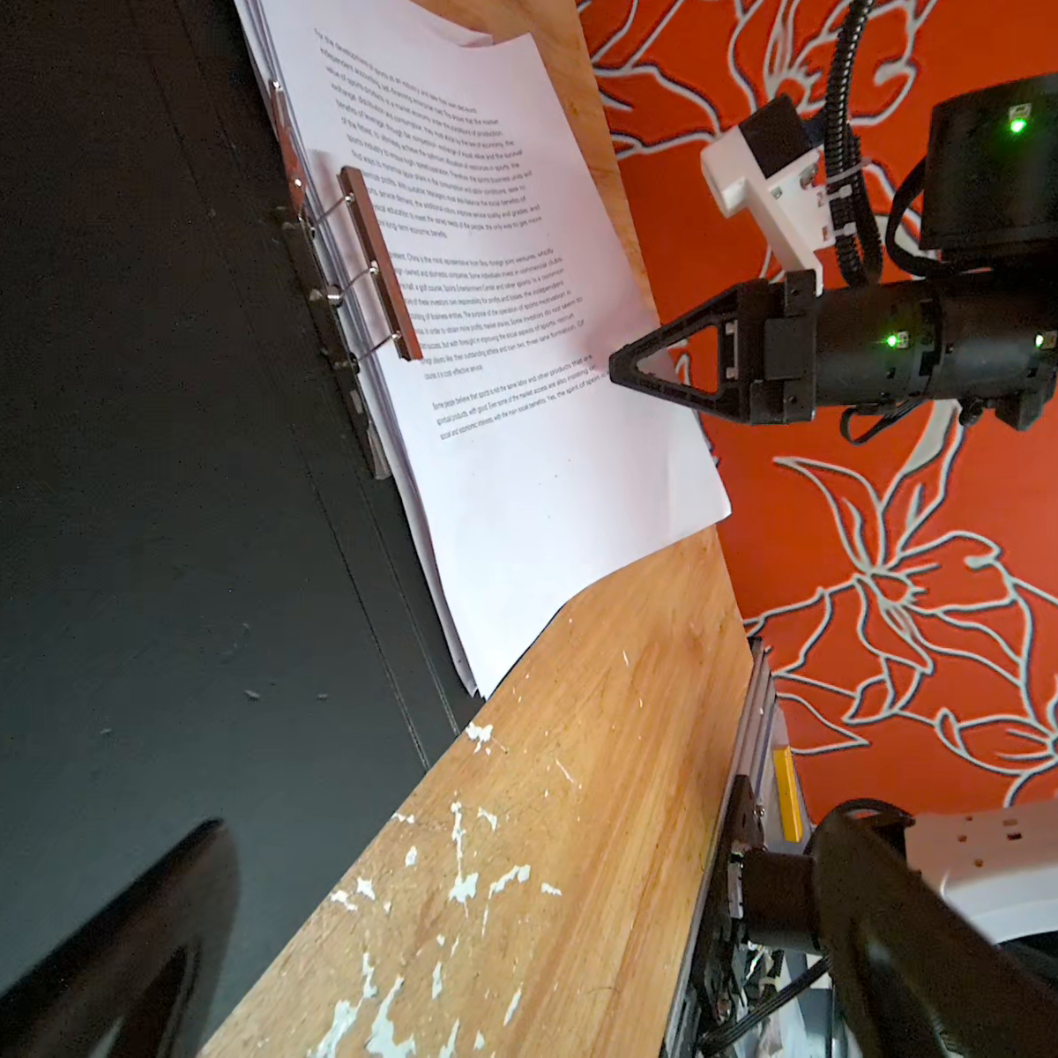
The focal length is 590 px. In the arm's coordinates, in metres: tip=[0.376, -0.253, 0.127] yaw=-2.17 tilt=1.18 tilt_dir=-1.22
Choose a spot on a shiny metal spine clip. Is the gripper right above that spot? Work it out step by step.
Shiny metal spine clip: pixel (380, 266)
Going straight down, the gripper lands at: (164, 821)
Offset right in the picture ≈ 0.026 m
Offset up in the picture ≈ 0.174 m
Picture right, in the arm's axes = (cos(yaw), sin(yaw)) = (cos(-2.17), sin(-2.17)) = (-0.564, -0.826)
Picture up, in the arm's axes = (-sin(yaw), cos(yaw)) = (0.826, -0.564)
Move = offset right × picture right + offset up × picture up = 0.026 × (-0.564, -0.826) + 0.174 × (0.826, -0.564) = (0.129, -0.120) m
Goal = tip + move = (0.376, -0.253) + (0.129, -0.120) = (0.505, -0.373) m
Distance to move = √(0.129² + (-0.120)²) = 0.176 m
Lined up (within 0.02 m)? 0.176 ≥ 0.02, so no
